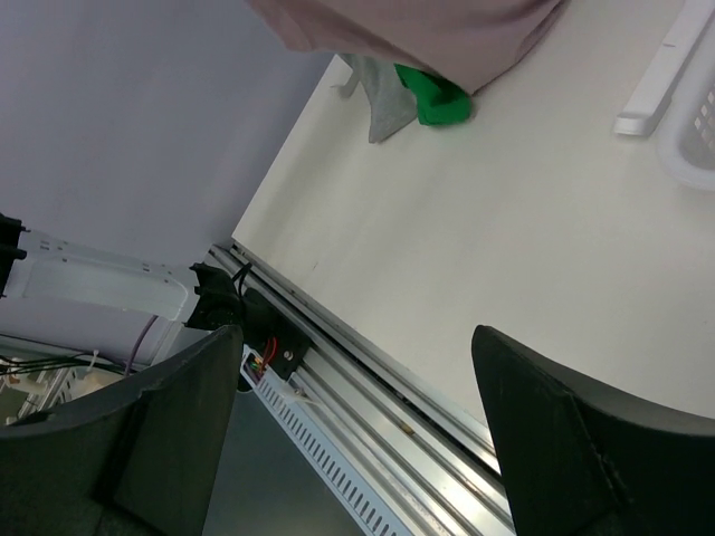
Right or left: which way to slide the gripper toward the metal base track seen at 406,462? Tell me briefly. Right!
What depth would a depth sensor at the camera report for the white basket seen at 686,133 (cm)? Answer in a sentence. I'd say 30.2 cm.
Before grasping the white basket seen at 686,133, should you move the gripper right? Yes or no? Yes
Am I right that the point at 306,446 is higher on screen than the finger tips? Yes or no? No.
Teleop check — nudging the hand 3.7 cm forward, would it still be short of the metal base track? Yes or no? Yes
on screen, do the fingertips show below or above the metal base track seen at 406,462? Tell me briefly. In the 2D image, the fingertips are above the metal base track seen at 406,462.
